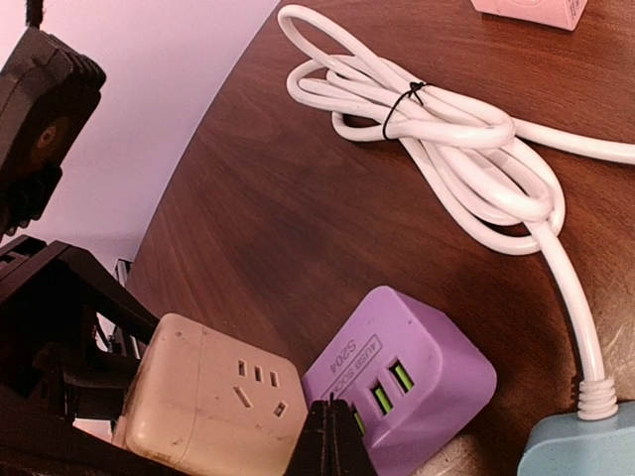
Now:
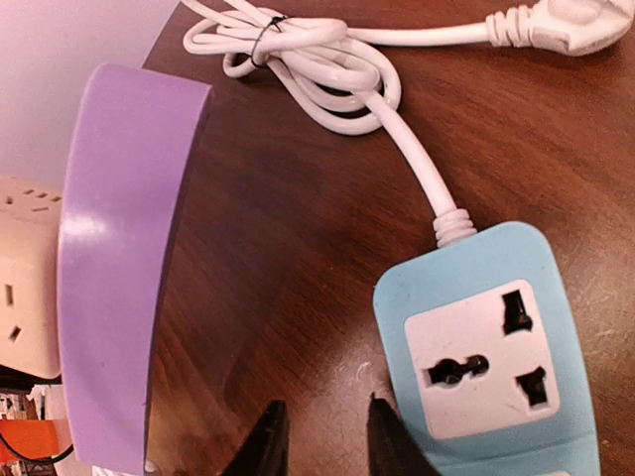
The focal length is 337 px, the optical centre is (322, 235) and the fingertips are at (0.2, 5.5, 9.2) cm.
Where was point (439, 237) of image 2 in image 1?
[583, 400]
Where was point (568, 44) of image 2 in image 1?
out of view
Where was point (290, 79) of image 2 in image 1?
[429, 165]
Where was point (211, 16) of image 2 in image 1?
[320, 58]
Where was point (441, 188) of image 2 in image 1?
[596, 350]
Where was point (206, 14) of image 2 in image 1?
[313, 54]
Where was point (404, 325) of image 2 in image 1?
out of view
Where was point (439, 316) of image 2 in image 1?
out of view
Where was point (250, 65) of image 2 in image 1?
[379, 136]
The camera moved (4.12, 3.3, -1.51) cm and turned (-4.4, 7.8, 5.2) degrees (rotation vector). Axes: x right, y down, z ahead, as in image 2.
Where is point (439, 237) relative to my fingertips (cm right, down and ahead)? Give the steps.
Same point in image 1: (583, 400)
Lens distortion: too large to triangulate
Depth by eye: about 9.9 cm
Right of the camera: about 3.6 cm
Down from the camera: about 0.0 cm
From the fingertips = (right, down, depth) - fingertips = (3.6, 0.0, 9.9) - (0.2, 5.5, 9.2) = (3.4, -5.5, 0.7) cm
Would closing now pinch that exact spot? no
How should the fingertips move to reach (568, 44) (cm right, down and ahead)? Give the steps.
Same point in image 1: out of view, so can't triangulate
Depth by eye: about 7.8 cm
Right of the camera: about 8.1 cm
Down from the camera: about -6.3 cm
From the fingertips = (right, down, depth) - fingertips = (8.1, -6.3, 7.8) - (0.2, 5.5, 9.2) = (7.9, -11.8, -1.4) cm
Would closing now pinch that exact spot? no
